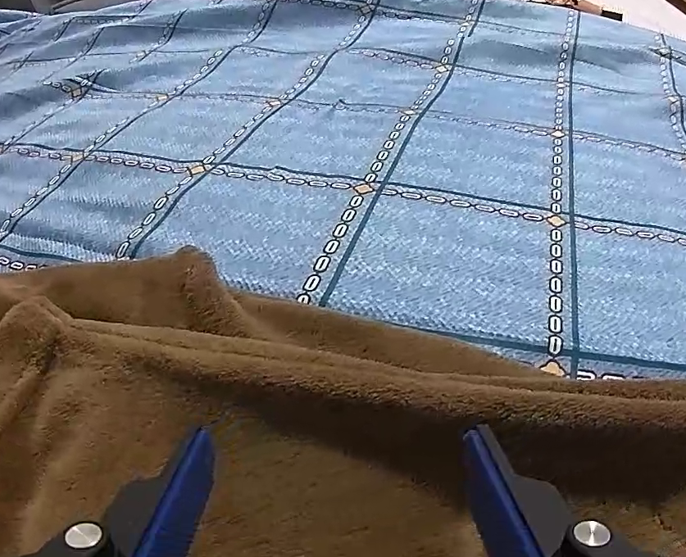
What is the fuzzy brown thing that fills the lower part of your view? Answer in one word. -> Blanket
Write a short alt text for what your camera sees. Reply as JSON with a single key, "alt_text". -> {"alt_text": "A gripper with two blue-edged fingers over a fuzzy brown blanket, with blue fabric patterned with chain-like lines beyond it."}
Are the camera and the bedspread at x=502, y=166 separated by more than 60 centimetres? -> No.
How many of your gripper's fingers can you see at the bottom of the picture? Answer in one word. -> Two
